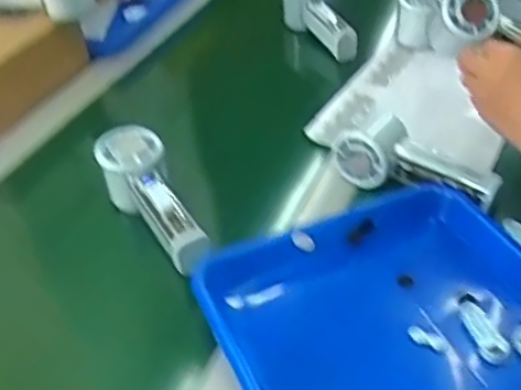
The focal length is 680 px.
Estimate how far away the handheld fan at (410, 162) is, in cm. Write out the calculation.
Edges: (344, 131), (486, 211)
True span: about 15.1 cm
Span in the image = sqrt((486 - 344)^2 + (211 - 131)^2) = 163 px
Distance = focal length * true span / span in the image = 680 * 15.1 / 163 = 63.0 cm
